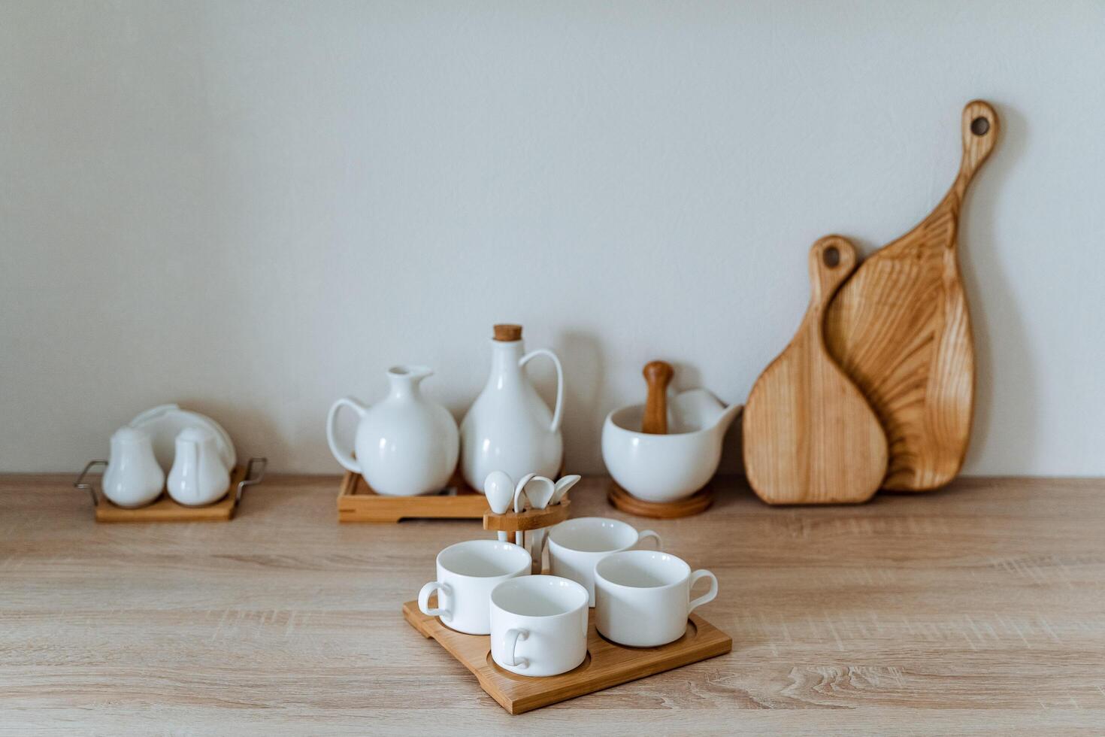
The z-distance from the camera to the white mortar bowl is one hundred fifty-four centimetres.
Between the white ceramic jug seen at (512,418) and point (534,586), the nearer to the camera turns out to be point (534,586).
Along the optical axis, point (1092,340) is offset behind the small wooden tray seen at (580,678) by forty-two centimetres.
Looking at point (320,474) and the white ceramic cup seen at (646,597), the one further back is point (320,474).
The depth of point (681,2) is one hundred fifty-six centimetres.
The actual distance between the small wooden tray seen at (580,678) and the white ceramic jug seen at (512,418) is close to thirty-nine centimetres.
